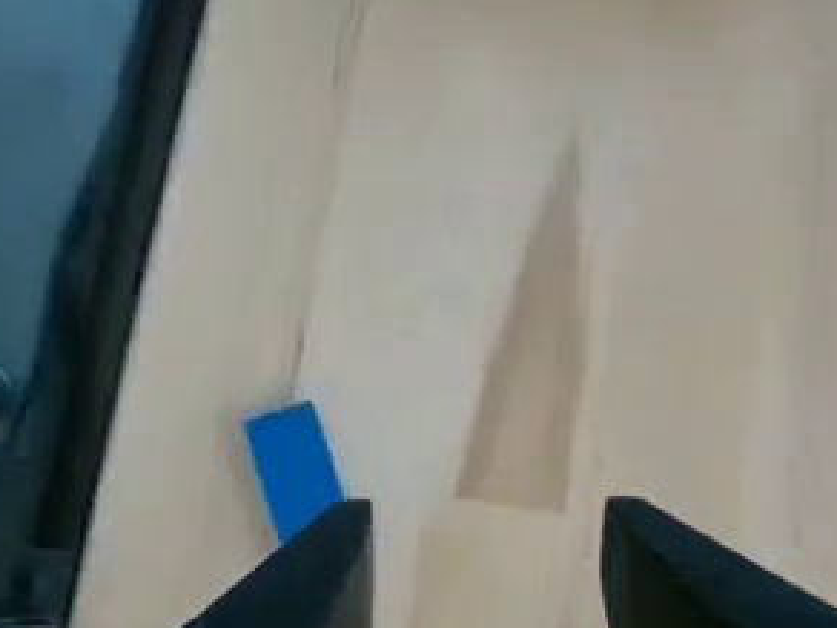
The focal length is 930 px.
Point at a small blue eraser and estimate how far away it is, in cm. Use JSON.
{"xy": [293, 463], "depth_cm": 26.4}
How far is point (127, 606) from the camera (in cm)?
26.1
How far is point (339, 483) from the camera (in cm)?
26.6
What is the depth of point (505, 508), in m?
0.26
